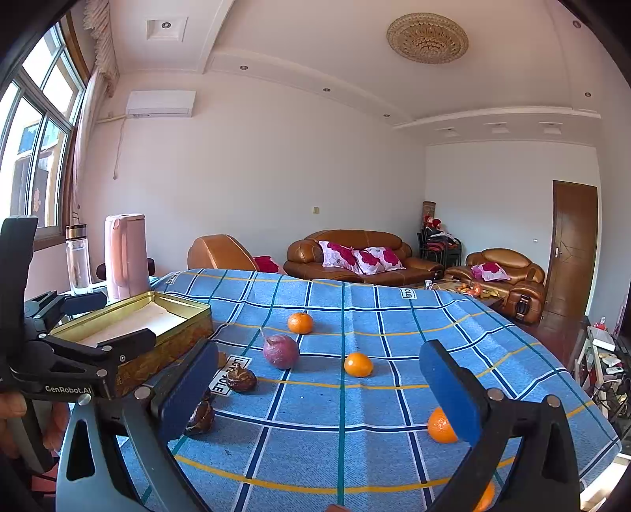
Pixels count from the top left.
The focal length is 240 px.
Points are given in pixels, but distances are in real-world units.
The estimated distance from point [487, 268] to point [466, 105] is 8ft.
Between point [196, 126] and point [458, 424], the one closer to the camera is point [458, 424].
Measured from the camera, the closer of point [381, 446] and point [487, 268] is point [381, 446].
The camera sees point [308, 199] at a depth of 10ft.
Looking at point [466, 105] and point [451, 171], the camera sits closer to point [466, 105].
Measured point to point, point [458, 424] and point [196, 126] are 10ft apart.
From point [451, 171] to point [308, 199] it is 10ft.
